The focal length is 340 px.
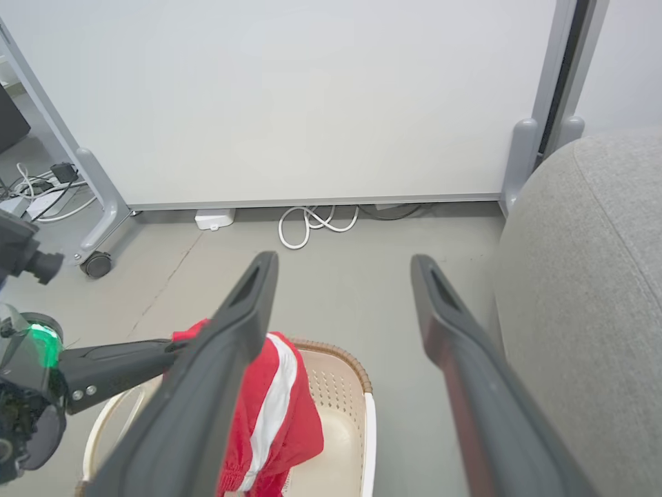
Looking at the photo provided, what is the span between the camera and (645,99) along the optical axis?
530 mm

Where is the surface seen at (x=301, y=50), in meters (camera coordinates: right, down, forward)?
(-0.051, -0.341, 0.577)

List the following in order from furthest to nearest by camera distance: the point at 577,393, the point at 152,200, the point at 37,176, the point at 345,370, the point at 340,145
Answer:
the point at 37,176 > the point at 152,200 > the point at 340,145 > the point at 345,370 > the point at 577,393

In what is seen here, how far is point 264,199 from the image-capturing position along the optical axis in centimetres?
82.0

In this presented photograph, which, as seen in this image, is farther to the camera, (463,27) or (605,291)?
(463,27)

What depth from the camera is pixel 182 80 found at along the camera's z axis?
0.65 meters

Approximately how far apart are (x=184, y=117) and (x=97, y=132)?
228 millimetres

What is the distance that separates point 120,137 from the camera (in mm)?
758

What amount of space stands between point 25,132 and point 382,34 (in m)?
2.09

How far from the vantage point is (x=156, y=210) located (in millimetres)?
902

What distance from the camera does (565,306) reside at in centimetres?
26.2

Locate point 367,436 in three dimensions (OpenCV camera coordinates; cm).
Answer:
(3.4, 17.9, 31.7)

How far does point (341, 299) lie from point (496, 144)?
429 millimetres

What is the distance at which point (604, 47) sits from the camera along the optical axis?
493 millimetres

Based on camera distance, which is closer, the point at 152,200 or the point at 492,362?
the point at 492,362

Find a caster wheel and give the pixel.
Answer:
(97, 263)

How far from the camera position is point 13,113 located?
1.71 m

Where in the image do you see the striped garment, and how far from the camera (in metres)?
(278, 407), 0.286 metres

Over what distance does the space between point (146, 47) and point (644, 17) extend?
0.82 meters
